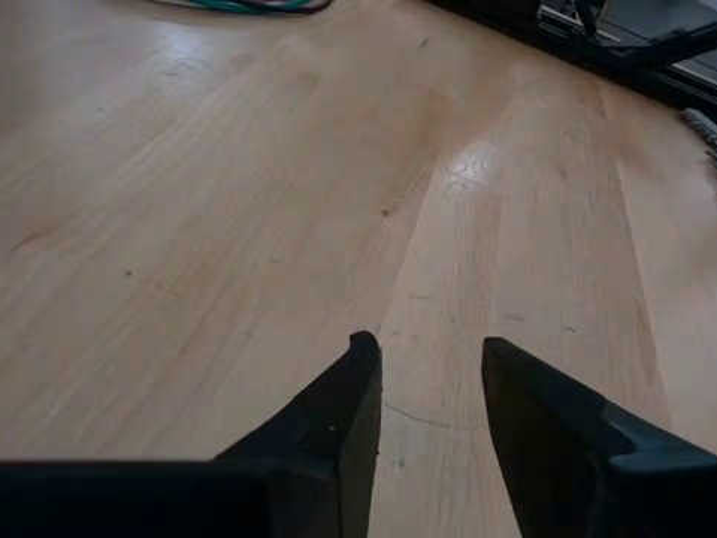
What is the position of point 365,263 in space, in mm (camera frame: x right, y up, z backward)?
(3, 2, -213)

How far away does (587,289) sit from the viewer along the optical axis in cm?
24.2

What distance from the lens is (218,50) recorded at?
1.006 feet

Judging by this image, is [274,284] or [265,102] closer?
[274,284]

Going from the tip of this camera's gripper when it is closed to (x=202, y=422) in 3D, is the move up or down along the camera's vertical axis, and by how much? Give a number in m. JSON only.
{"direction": "down", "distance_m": 0.027}

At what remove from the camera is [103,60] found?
0.869ft

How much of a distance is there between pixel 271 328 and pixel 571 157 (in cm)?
26.4

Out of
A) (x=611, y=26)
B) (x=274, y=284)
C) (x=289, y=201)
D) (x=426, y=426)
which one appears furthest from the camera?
(x=611, y=26)

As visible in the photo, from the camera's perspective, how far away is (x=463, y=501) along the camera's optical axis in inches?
6.00

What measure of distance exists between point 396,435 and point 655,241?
9.01 inches

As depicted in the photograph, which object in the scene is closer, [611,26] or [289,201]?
[289,201]

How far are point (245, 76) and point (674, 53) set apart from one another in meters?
0.42

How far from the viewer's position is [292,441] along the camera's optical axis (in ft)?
0.20

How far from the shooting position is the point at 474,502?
153 mm

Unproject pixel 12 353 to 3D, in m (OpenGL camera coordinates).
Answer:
(-0.104, -0.025, -0.149)

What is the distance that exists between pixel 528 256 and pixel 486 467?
12.1 centimetres

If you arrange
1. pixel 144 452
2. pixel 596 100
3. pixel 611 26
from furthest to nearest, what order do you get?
pixel 611 26, pixel 596 100, pixel 144 452

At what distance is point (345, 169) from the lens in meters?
0.26

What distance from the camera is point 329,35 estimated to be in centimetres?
36.6

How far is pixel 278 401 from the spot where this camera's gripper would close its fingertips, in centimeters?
7.1

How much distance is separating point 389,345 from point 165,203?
0.11 meters

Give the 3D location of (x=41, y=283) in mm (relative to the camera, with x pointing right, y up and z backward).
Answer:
(-107, -5, -167)

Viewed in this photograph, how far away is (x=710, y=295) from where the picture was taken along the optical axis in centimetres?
26.9

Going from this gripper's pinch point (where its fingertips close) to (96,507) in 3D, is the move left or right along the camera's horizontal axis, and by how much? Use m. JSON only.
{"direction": "left", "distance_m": 0.036}

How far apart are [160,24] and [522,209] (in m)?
0.25

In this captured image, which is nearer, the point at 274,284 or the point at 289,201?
the point at 274,284

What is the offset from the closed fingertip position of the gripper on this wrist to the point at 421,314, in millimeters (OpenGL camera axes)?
(11, 1, -93)
